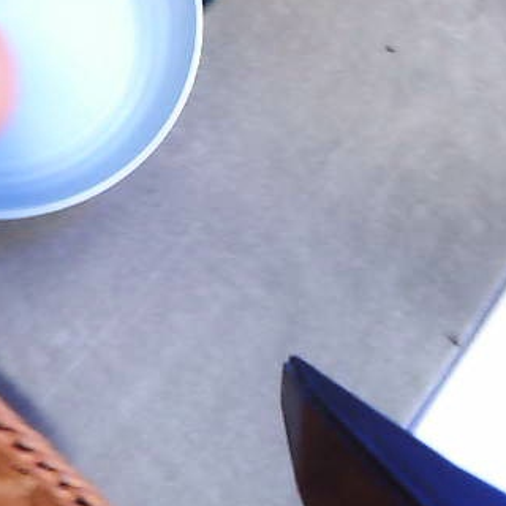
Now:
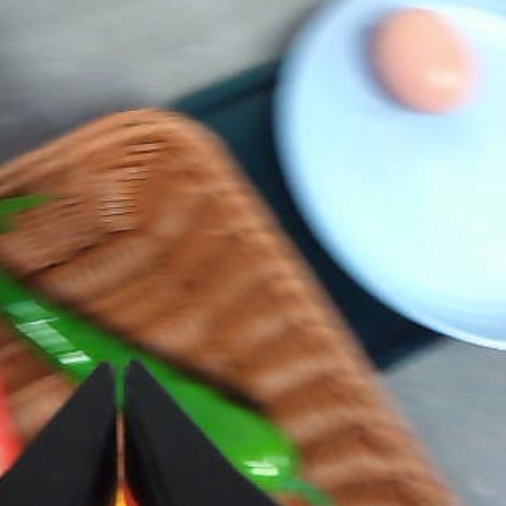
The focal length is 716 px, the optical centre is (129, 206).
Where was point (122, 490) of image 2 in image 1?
on the gripper
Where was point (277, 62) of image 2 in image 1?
out of view
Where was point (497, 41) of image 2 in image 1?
out of view
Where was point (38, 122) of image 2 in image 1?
out of view
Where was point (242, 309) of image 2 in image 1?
out of view
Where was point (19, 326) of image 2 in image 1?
out of view
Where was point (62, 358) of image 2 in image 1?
out of view
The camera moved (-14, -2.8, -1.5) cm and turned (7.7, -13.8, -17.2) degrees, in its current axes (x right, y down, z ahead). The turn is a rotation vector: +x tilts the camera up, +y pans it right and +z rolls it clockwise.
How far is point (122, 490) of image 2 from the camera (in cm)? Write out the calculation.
Same point in image 1: it moves with the camera, so can't triangulate
Depth ≈ 11.6 cm
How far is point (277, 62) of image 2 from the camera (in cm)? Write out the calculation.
Same point in image 1: out of view, so can't triangulate
Depth ≈ 39.8 cm
